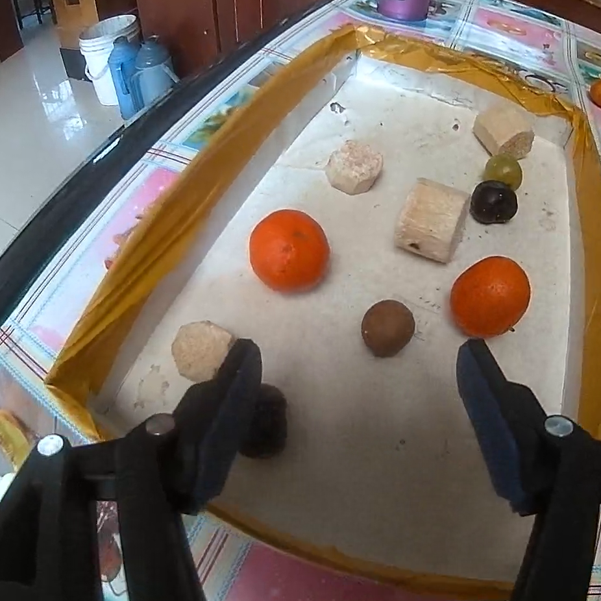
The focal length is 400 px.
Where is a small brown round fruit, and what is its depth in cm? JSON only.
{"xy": [387, 327], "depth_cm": 15.1}
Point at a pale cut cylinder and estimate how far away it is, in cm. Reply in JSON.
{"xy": [429, 224], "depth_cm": 17.5}
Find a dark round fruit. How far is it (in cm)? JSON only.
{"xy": [494, 204], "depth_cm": 20.4}
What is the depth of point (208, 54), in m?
1.34
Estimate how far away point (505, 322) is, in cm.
15.1
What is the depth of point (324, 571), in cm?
10.2
